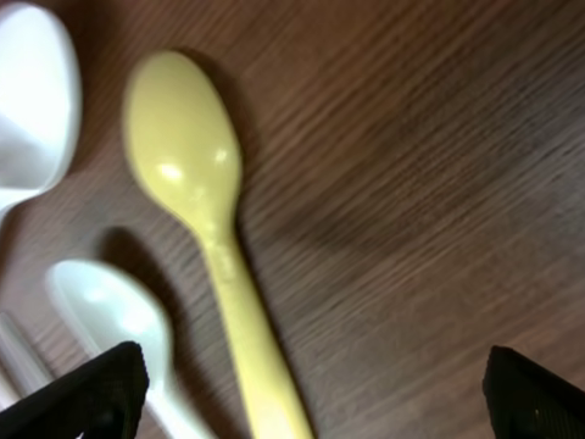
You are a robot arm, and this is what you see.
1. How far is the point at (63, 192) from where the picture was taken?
roughly 0.141 metres
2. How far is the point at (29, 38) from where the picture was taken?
roughly 0.122 metres
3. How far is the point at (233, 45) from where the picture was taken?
roughly 0.119 metres
